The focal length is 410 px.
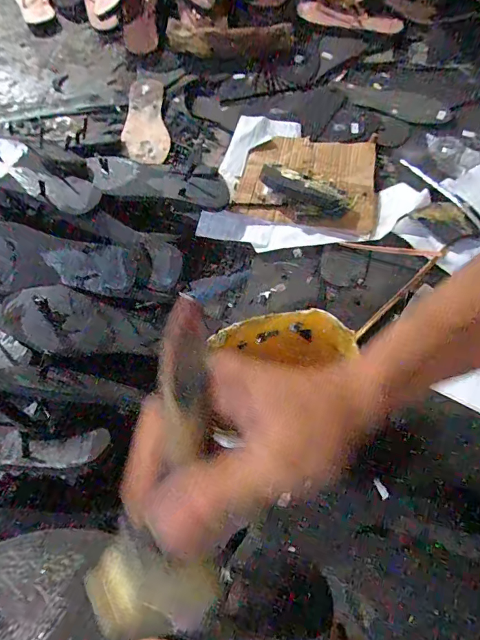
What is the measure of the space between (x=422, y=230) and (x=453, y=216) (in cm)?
6.0

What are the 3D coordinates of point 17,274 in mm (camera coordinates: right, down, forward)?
(-290, -59, 530)

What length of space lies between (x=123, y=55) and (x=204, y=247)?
1.650ft

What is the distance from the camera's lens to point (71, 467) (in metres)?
0.38

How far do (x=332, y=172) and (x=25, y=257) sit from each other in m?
0.49

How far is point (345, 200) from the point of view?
64.6cm

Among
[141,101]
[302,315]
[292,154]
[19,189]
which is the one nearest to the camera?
[302,315]

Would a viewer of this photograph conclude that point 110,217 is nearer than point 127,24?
Yes

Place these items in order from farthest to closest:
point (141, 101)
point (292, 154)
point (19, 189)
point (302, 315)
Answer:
point (141, 101), point (292, 154), point (19, 189), point (302, 315)

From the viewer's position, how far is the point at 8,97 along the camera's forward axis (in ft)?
2.71

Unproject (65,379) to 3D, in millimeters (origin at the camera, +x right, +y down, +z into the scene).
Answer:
(-206, 70, 481)

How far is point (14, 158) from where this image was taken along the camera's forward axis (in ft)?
1.96

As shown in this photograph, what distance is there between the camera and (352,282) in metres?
0.60

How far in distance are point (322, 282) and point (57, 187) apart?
0.41 m

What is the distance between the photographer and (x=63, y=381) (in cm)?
47.8

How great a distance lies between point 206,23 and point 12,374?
2.453ft

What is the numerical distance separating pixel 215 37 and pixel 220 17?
0.146 feet

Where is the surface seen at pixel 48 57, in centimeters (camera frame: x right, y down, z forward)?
(-40.7, -55.8, 86.6)

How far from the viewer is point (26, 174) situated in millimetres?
590

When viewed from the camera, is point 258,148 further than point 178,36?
No

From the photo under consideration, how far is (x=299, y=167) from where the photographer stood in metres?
0.69

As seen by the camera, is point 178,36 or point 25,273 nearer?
point 25,273

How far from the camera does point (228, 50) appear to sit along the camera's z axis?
0.80 m
